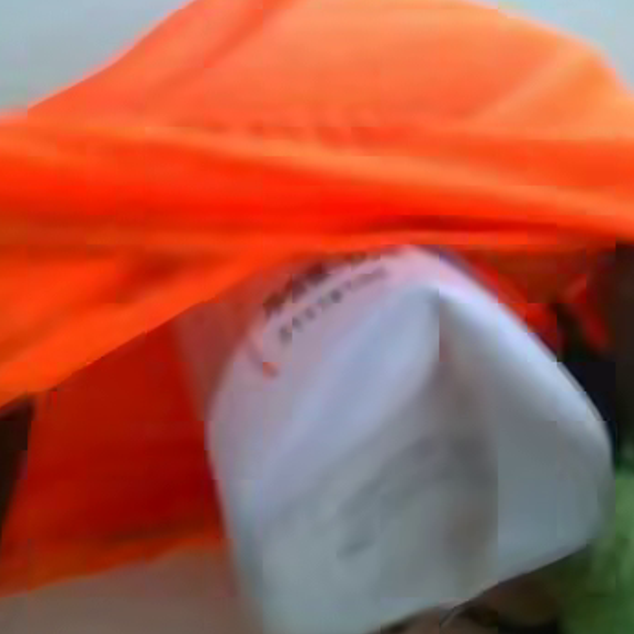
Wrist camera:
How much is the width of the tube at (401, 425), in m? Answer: 0.038m.
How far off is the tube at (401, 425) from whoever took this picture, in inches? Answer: 2.9in.
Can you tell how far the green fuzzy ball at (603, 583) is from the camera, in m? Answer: 0.084m.
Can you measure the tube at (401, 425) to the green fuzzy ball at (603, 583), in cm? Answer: 3.6cm.
